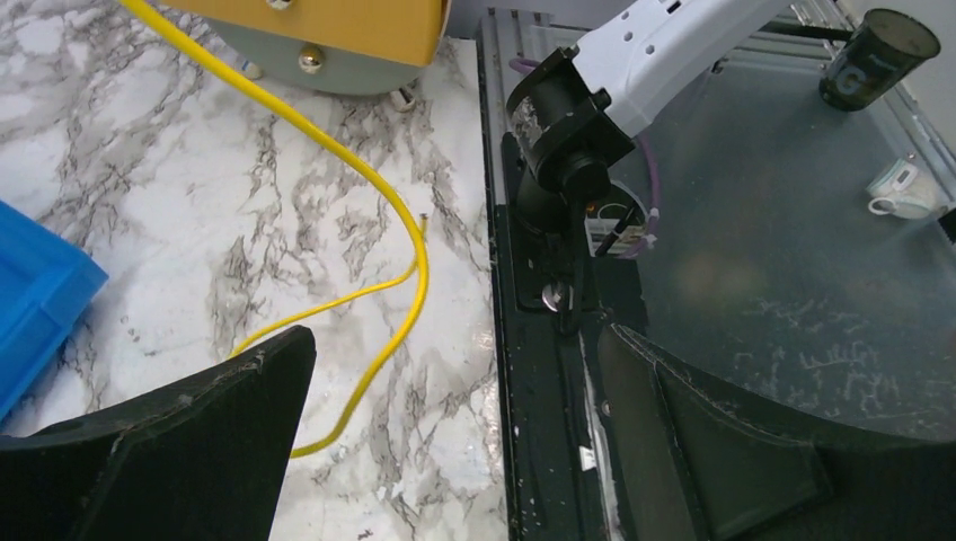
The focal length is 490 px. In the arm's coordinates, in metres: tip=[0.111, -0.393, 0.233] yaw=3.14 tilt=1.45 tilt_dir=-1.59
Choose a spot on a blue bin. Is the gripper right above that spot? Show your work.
Blue bin: at (51, 278)
Going straight down, the gripper lands at: (427, 477)
Offset right in the picture ≈ -0.241 m
Offset up in the picture ≈ 0.099 m
Picture right, in the arm's axes = (cos(yaw), sin(yaw)) = (cos(3.14), sin(3.14)) = (-1.000, 0.002)
Picture up, in the arm's axes = (-sin(yaw), cos(yaw)) = (-0.002, -1.000)
Move = offset right · picture right + offset up · picture up = -0.241 · (-1.000, 0.002) + 0.099 · (-0.002, -1.000) = (0.241, -0.099) m
Target = tip + move = (0.111, -0.393) + (0.241, -0.099) = (0.352, -0.492) m
Distance to move = √(0.241² + (-0.099)²) = 0.261 m
Lined up (within 0.02 m)? 0.261 ≥ 0.02, so no
